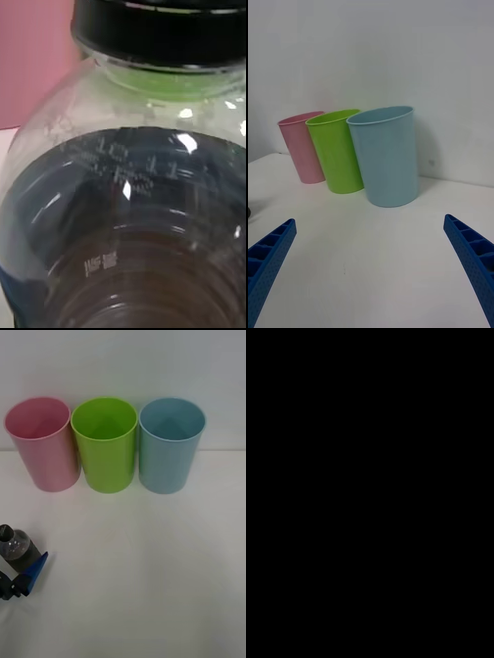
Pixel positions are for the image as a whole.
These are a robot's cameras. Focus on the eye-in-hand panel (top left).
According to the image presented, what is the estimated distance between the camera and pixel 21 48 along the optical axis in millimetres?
283

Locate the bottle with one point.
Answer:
(164, 227)

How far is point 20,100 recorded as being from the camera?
12.15 inches

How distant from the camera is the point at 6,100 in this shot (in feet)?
0.998

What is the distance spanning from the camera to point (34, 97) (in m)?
0.314

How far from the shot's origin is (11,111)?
31.1 centimetres

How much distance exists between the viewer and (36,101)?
0.315 meters

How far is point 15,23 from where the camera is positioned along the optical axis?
0.887ft
